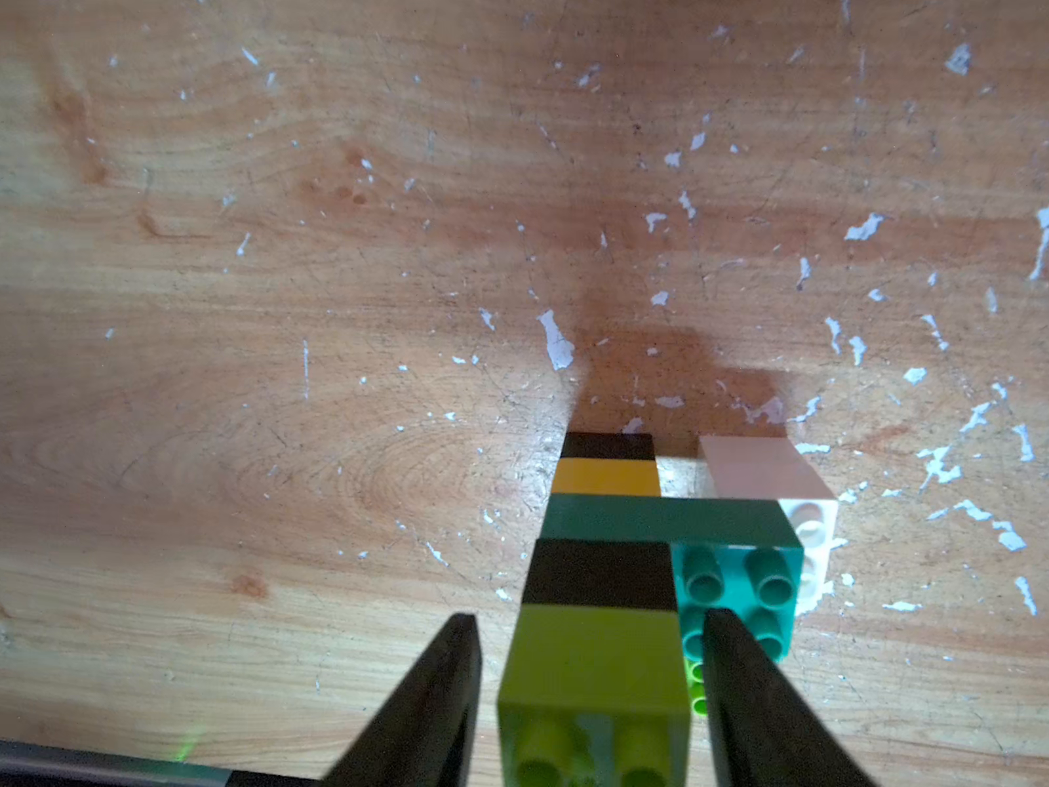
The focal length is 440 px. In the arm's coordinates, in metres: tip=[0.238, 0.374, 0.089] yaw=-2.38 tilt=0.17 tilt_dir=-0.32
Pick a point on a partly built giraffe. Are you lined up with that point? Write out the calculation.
Partly built giraffe: pixel (602, 579)
Going straight down, the gripper lands at: (593, 635)
Offset right in the picture ≈ 0.002 m
Offset up in the picture ≈ 0.011 m
Picture right, in the arm's axes = (cos(yaw), sin(yaw)) = (cos(-2.38), sin(-2.38)) = (-0.724, -0.690)
Picture up, in the arm's axes = (-sin(yaw), cos(yaw)) = (0.690, -0.724)
Move = offset right × picture right + offset up × picture up = 0.002 × (-0.724, -0.690) + 0.011 × (0.690, -0.724) = (0.006, -0.009) m
Target = tip + move = (0.238, 0.374) + (0.006, -0.009) = (0.244, 0.365) m
Length of the move = √(0.006² + (-0.009)²) = 0.011 m
Lined up (within 0.02 m)? 0.011 < 0.02, so yes
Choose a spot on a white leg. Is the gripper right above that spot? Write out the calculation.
White leg: pixel (765, 469)
Going straight down, the gripper lands at: (593, 635)
Offset right in the picture ≈ 0.050 m
Offset up in the picture ≈ 0.010 m
Picture right, in the arm's axes = (cos(yaw), sin(yaw)) = (cos(-2.38), sin(-2.38)) = (-0.724, -0.690)
Picture up, in the arm's axes = (-sin(yaw), cos(yaw)) = (0.690, -0.724)
Move = offset right × picture right + offset up × picture up = 0.050 × (-0.724, -0.690) + 0.010 × (0.690, -0.724) = (-0.029, -0.042) m
Target = tip + move = (0.238, 0.374) + (-0.029, -0.042) = (0.209, 0.332) m
Length of the move = √((-0.029)² + (-0.042)²) = 0.051 m
Lined up (within 0.02 m)? 0.051 ≥ 0.02, so no
